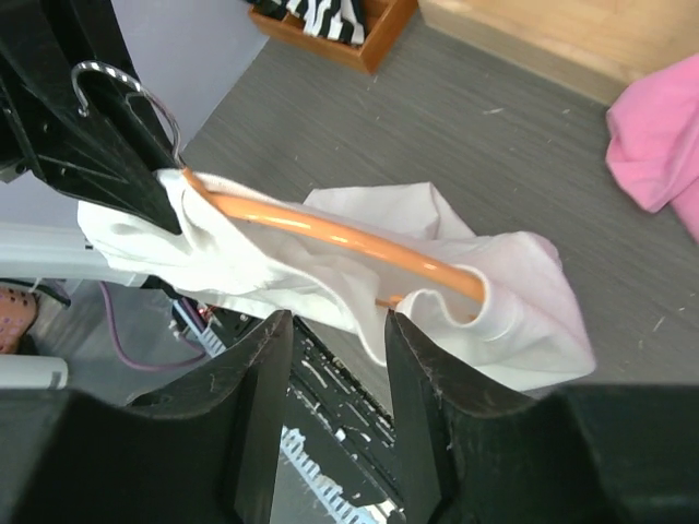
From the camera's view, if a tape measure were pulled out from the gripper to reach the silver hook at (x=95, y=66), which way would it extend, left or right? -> Left
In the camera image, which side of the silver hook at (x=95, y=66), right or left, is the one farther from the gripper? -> Left
